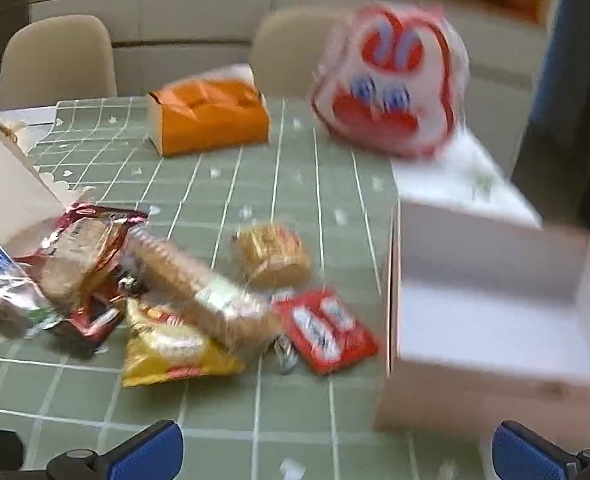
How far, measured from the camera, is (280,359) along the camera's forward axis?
1.108ft

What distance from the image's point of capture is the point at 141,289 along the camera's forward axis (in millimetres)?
376

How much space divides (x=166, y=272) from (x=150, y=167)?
276mm

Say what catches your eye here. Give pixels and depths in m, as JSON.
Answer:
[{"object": "red-and-white rabbit pouch", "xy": [392, 84], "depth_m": 0.604}, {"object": "round cake", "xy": [273, 254], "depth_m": 0.393}, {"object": "orange tissue box", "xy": [209, 120], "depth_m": 0.608}, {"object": "red wrapper", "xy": [325, 331], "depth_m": 0.355}, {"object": "empty pink box", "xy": [510, 392], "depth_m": 0.259}, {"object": "long biscuit roll", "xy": [196, 289], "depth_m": 0.333}]

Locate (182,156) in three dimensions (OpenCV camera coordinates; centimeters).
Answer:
(-15.0, -11.4, 61.9)

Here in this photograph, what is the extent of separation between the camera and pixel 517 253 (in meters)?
0.41

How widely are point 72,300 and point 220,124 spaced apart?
0.34 metres

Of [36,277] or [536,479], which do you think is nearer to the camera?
[536,479]

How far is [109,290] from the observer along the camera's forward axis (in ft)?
1.21

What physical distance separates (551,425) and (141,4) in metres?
1.52

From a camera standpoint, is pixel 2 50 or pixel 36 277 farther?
pixel 2 50

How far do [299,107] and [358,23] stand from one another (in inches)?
8.24

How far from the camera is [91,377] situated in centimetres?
31.2

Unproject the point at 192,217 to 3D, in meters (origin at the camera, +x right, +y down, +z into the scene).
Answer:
(-0.107, -0.025, 0.494)

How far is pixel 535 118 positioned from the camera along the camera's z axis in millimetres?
3378

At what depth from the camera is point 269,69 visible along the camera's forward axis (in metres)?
1.27

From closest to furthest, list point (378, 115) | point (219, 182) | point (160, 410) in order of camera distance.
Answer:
point (160, 410), point (219, 182), point (378, 115)

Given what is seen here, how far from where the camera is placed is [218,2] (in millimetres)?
1320
